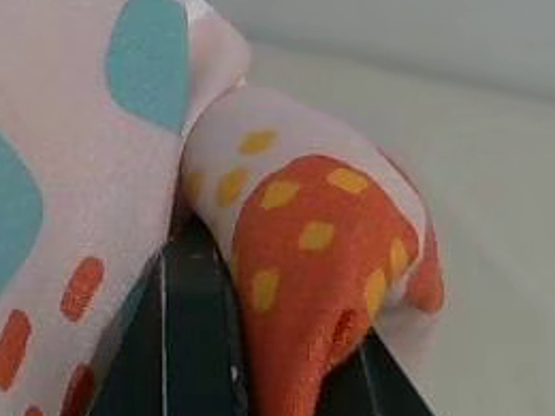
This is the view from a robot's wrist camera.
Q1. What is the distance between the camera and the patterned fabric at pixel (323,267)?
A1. 79 millimeters.

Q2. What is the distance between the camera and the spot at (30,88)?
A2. 90 millimeters.

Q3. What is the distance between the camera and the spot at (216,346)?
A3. 76 millimeters.

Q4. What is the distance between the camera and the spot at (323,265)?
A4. 79 millimeters.

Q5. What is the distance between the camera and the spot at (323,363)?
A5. 74 millimeters.

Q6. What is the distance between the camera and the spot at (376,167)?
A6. 96 millimeters.

